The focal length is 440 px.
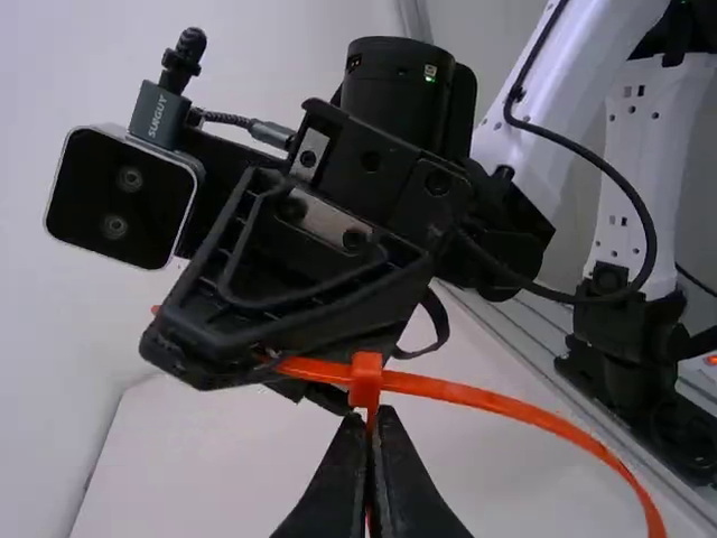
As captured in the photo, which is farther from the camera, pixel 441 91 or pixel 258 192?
pixel 441 91

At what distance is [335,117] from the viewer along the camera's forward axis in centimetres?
14.3

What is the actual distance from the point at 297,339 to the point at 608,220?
378mm

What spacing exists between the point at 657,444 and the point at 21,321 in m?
0.896

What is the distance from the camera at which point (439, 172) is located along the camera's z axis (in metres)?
0.133

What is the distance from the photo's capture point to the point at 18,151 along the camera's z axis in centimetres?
69.1

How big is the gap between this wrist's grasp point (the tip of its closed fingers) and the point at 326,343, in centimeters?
2.2

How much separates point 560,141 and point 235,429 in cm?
63.1

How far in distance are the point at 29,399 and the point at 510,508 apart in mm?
688

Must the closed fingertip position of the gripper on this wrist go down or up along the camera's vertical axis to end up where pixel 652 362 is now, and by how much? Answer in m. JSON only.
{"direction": "down", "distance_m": 0.048}

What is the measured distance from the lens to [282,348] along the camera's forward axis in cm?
8.9

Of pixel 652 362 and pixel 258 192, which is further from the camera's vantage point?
pixel 652 362

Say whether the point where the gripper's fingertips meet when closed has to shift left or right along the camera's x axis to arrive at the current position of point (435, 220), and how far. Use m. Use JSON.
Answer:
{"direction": "right", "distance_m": 0.020}

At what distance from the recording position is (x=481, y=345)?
2.286 ft

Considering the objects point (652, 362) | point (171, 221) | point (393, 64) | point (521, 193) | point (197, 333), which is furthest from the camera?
point (652, 362)

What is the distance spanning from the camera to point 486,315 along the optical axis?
72.8 centimetres

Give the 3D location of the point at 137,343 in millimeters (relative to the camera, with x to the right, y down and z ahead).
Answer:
(-465, 141, 875)

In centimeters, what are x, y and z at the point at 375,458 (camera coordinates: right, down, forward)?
(0.1, 3.1, 7.2)

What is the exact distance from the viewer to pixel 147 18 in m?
0.678

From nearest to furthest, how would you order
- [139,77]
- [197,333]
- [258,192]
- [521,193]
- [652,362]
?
[197,333] < [258,192] < [521,193] < [652,362] < [139,77]

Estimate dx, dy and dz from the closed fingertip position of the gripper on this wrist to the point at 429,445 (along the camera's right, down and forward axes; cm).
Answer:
(7.7, 18.4, 45.8)

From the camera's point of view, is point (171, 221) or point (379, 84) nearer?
point (171, 221)

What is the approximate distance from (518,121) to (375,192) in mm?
166

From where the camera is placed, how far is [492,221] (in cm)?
24.2

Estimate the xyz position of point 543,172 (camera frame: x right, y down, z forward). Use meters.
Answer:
(0.106, -0.061, 0.263)

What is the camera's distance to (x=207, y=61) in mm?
725

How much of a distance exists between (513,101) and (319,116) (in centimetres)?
17.9
